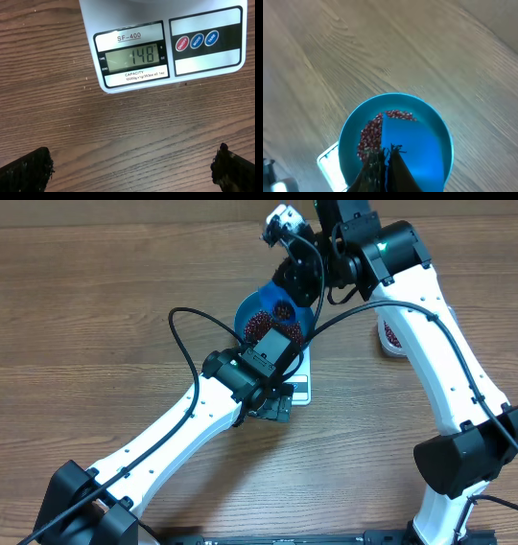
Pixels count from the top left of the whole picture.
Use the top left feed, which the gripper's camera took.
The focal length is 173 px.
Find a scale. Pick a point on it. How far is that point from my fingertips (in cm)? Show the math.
Where the fingertips would meet: pixel (134, 157), depth ~ 9.5 cm
Scale: pixel (166, 53), depth ~ 17.2 cm
Forward = object depth - fingertip depth = 17.2 - 9.5 = 7.7 cm
Right of the fingertips ~ 3.1 cm
Down from the fingertips ~ -7.7 cm
Distance = sqrt(forward**2 + right**2 + down**2) = sqrt(7.7**2 + 3.1**2 + (-7.7)**2) = 11.3 cm
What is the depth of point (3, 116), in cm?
20.7
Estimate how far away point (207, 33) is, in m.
0.166
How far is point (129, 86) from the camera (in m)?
0.183
